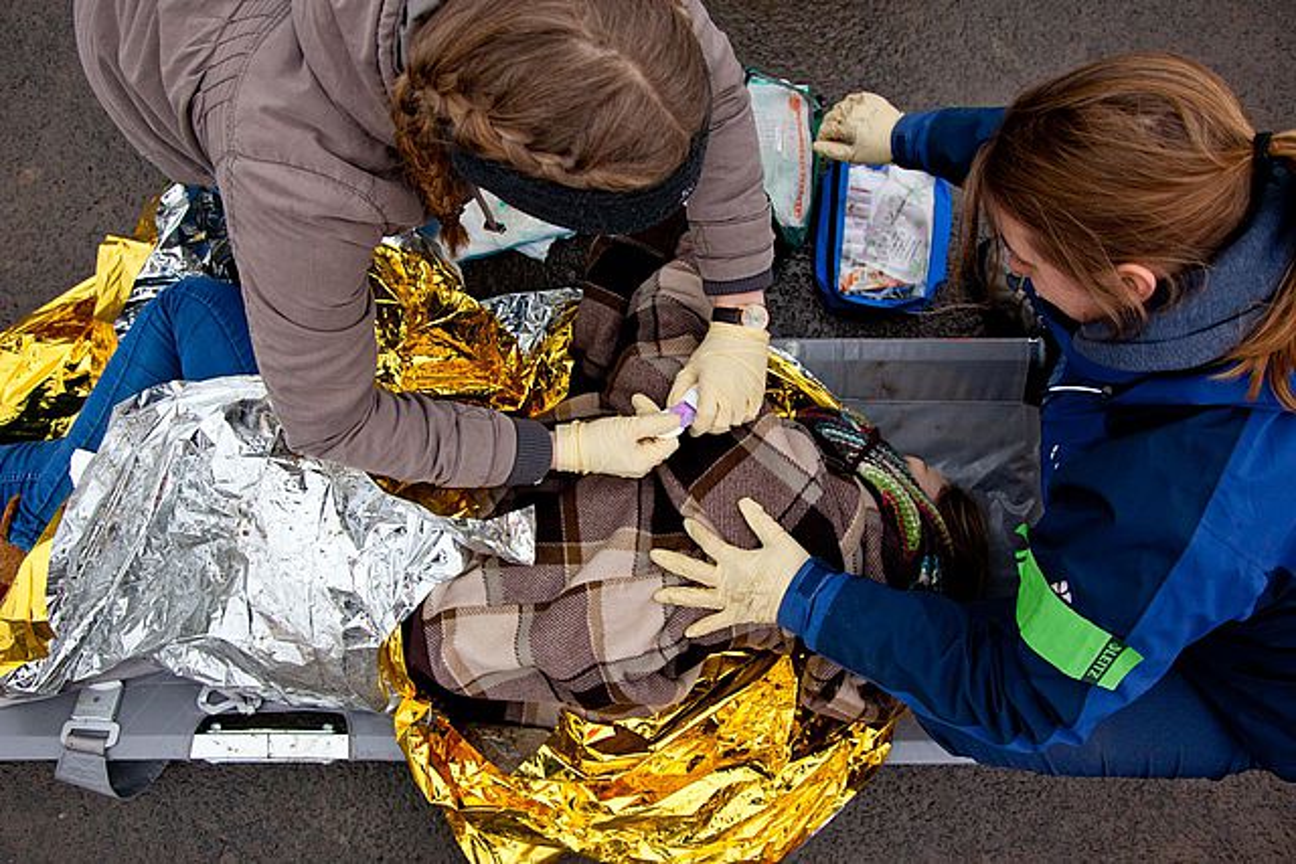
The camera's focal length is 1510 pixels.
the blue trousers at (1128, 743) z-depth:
2.01 meters
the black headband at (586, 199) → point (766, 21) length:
1.24 meters
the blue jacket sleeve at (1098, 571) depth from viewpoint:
1.66 meters
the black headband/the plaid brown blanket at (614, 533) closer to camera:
the black headband
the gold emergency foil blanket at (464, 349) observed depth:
2.24 meters
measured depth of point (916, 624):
1.85 meters
